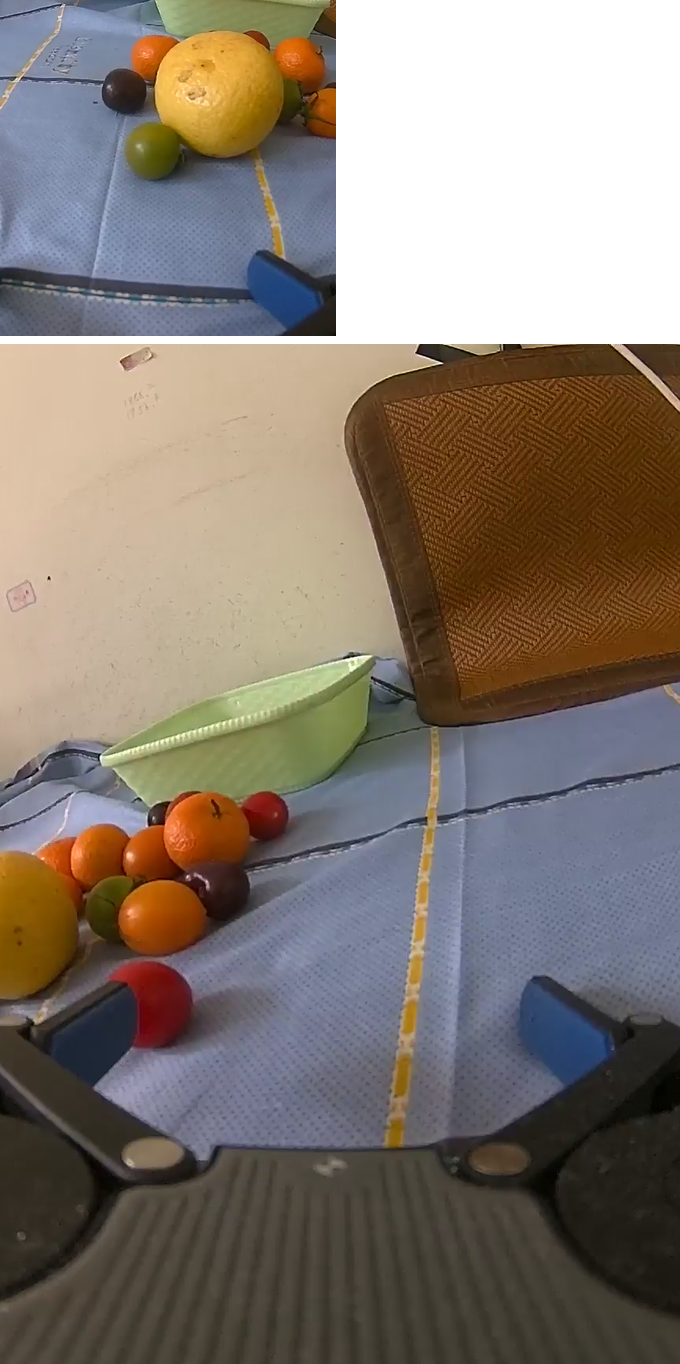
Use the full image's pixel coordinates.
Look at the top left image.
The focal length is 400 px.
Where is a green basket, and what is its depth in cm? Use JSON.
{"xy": [235, 7], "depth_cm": 31.7}
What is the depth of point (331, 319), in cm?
7.6
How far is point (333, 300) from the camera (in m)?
0.085
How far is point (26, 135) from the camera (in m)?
0.228
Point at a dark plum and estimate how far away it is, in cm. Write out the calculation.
Pixel: (123, 91)
Endpoints: (123, 114), (125, 68)
Span in pixels = sqrt((125 - 123)^2 + (114 - 68)^2) = 46 px
True span ≈ 2.9 cm
Distance from the camera = focal length * true span / span in pixels = 400 * 2.9 / 46 = 25.2 cm
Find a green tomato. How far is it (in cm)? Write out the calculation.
Pixel: (153, 151)
Endpoints: (123, 151), (182, 151)
Span in pixels = 182 - 123 = 59 px
True span ≈ 2.8 cm
Distance from the camera = focal length * true span / span in pixels = 400 * 2.8 / 59 = 19.0 cm
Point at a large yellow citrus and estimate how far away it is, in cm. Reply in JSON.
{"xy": [218, 93], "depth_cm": 17.8}
